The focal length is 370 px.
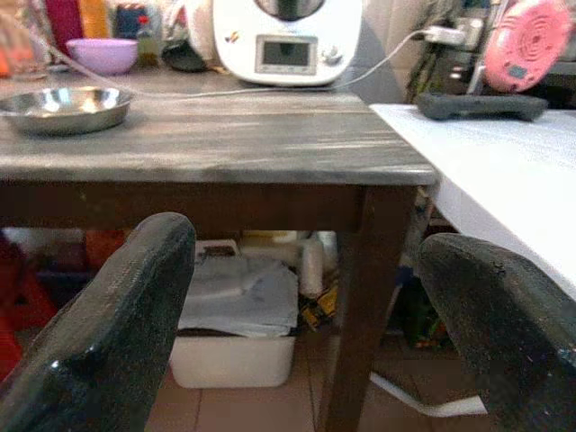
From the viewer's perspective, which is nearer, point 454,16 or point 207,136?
point 207,136

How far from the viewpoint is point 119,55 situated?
0.773 metres

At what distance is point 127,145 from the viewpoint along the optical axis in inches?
16.05

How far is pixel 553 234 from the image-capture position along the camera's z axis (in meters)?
0.281

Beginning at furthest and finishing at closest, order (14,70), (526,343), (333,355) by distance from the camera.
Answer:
(14,70)
(333,355)
(526,343)

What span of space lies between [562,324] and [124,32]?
40.57 inches

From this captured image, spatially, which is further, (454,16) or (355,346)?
(454,16)

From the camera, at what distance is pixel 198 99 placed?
628 mm

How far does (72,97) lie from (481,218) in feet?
1.760

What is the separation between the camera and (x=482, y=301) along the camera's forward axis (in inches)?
3.08

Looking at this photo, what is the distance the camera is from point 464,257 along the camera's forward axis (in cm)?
8.7

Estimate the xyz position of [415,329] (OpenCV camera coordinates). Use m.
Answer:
(0.364, 0.332, 1.044)

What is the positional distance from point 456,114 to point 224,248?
620 millimetres

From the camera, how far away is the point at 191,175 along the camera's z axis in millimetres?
366

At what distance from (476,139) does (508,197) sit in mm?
203

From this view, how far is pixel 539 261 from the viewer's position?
0.839 ft

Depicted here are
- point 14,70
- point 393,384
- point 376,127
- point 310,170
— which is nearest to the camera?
point 310,170

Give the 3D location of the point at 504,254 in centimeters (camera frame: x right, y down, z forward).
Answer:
(4.8, 0.9, 8.1)

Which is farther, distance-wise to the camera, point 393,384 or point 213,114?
point 393,384

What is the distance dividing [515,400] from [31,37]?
0.875m

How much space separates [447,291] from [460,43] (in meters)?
0.798

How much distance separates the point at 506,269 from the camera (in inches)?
2.98

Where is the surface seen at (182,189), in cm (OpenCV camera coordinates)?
(-11.0, -2.6, 37.6)
